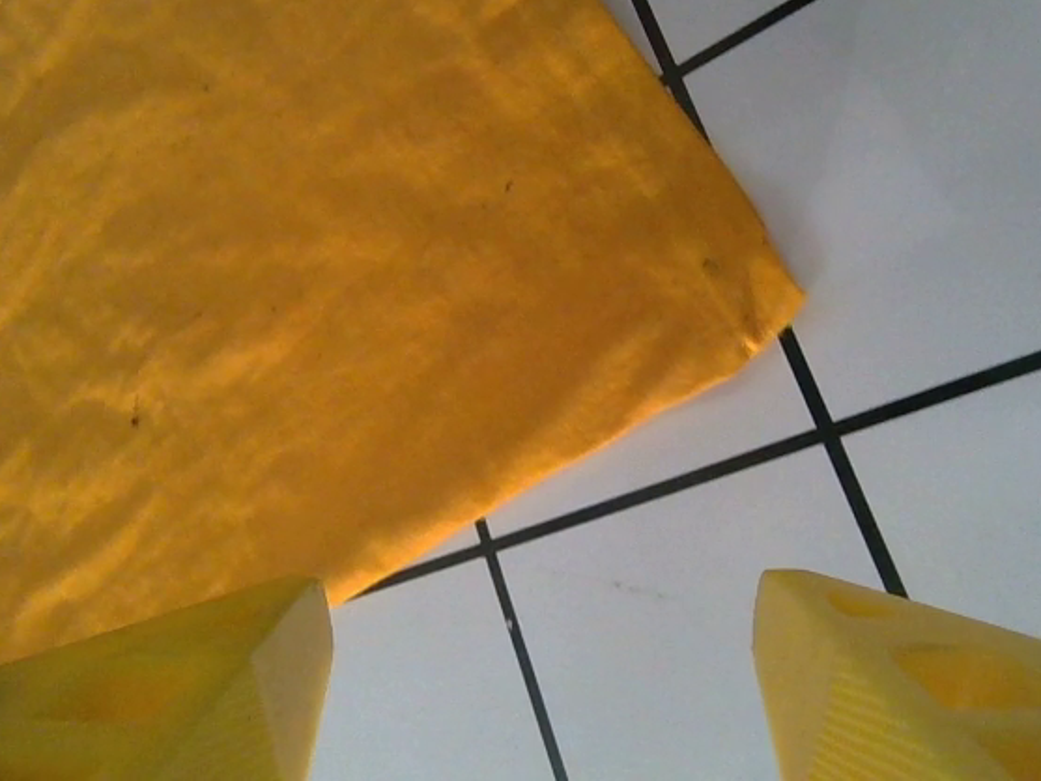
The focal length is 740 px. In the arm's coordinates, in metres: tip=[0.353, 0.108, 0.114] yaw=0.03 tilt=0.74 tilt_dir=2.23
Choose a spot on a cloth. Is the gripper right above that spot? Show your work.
Cloth: pixel (327, 230)
Where the gripper would land: (736, 518)
Error right in the image ≈ -0.127 m
Error up in the image ≈ 0.090 m
Image right, in the arm's axes = (cos(yaw), sin(yaw)) = (cos(0.03), sin(0.03)) = (1.000, 0.030)
Image up, in the arm's axes = (-sin(yaw), cos(yaw)) = (-0.030, 1.000)
Move = error right × image right + error up × image up = -0.127 × (1.000, 0.030) + 0.090 × (-0.030, 1.000) = (-0.130, 0.086) m
New position = tip + move = (0.353, 0.108) + (-0.130, 0.086) = (0.223, 0.194) m
Length of the move = √((-0.130)² + 0.086²) = 0.156 m
Lined up (within 0.02 m)? 0.156 ≥ 0.02, so no
